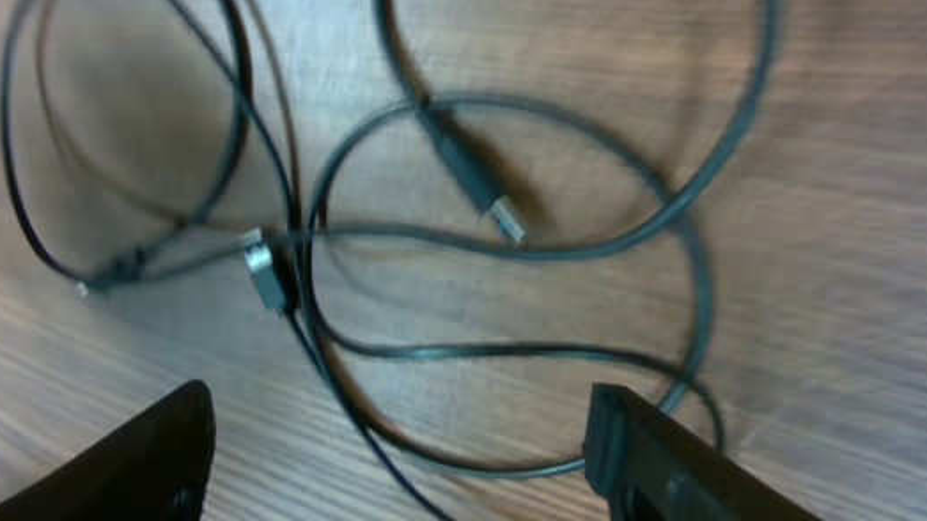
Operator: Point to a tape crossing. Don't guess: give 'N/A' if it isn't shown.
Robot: N/A
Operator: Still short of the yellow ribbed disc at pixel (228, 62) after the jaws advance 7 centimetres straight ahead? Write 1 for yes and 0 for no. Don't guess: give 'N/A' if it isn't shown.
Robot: N/A
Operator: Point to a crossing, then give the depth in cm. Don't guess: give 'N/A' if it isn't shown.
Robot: (303, 234), 21.5 centimetres
